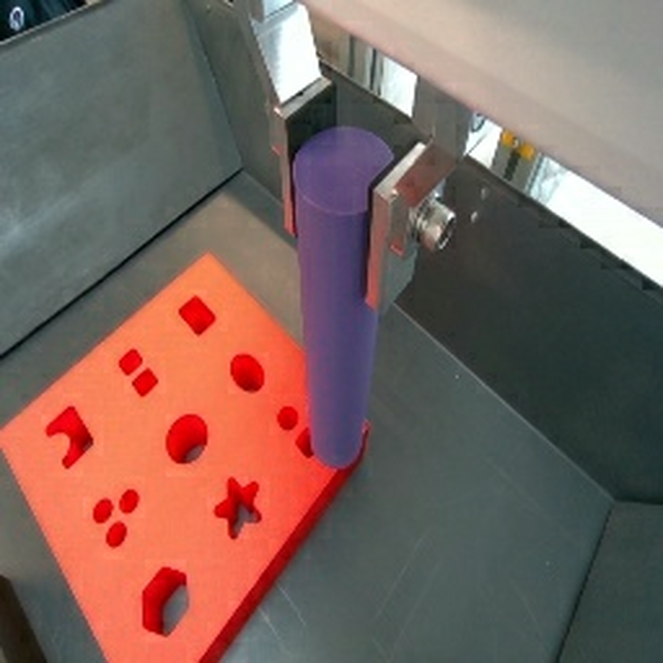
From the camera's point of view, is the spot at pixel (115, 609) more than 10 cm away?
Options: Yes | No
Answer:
Yes
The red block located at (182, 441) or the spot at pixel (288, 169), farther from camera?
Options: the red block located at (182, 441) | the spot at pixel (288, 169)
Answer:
the red block located at (182, 441)
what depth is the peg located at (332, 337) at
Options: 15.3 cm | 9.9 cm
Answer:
15.3 cm
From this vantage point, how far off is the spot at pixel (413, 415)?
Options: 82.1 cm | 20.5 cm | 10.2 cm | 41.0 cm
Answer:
41.0 cm
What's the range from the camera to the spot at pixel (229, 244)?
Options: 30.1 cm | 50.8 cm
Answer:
50.8 cm
